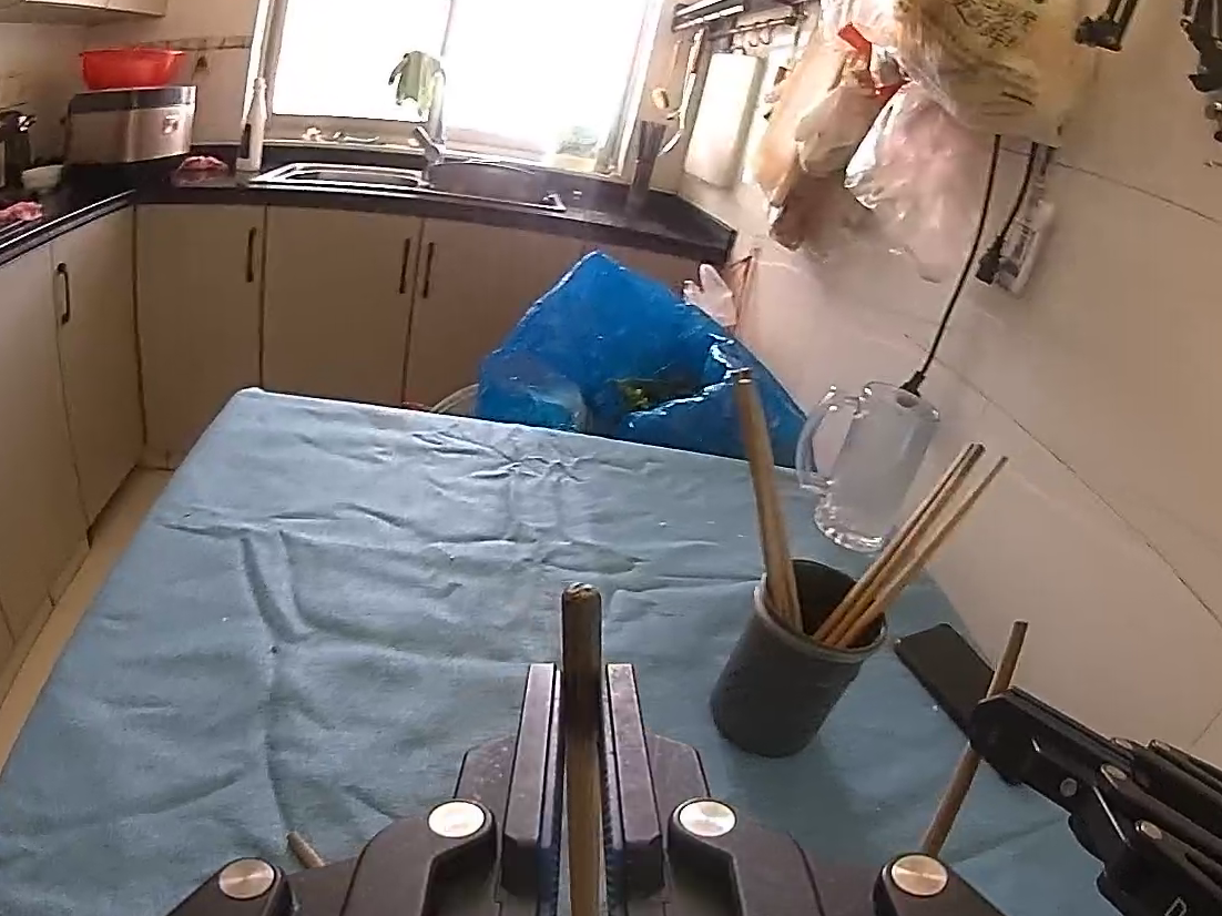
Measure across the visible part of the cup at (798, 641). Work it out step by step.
True size ≈ 12.6 cm
Edge pixels: (728, 740), (847, 575)
Apparent size = √((847 − 728)² + (740 − 575)²) = 203 px
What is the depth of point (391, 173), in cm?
162.5
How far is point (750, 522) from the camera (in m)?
0.63
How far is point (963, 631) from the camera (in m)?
0.55
